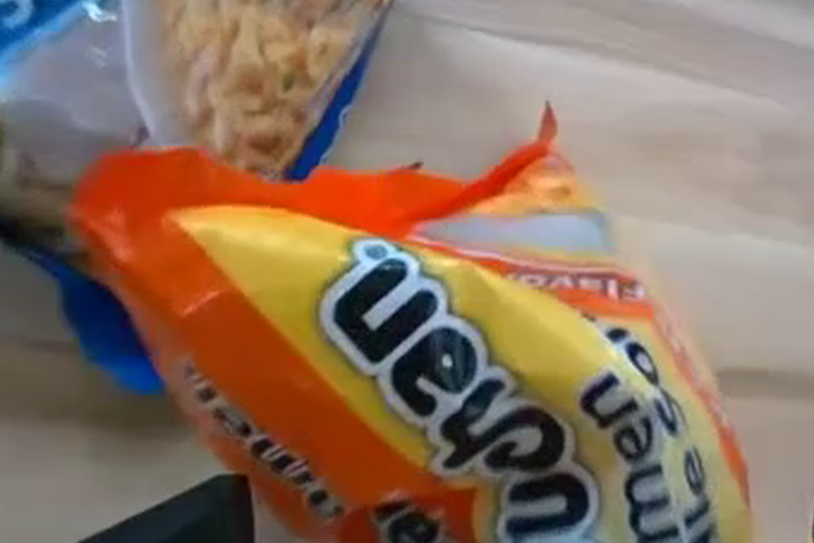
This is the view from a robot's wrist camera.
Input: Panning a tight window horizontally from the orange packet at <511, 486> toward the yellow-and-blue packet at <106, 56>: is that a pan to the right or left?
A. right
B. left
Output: B
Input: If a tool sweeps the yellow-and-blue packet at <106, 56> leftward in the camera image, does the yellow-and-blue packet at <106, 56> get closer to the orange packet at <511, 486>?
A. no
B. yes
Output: A
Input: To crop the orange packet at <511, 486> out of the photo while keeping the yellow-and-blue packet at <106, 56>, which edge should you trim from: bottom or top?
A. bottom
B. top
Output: A
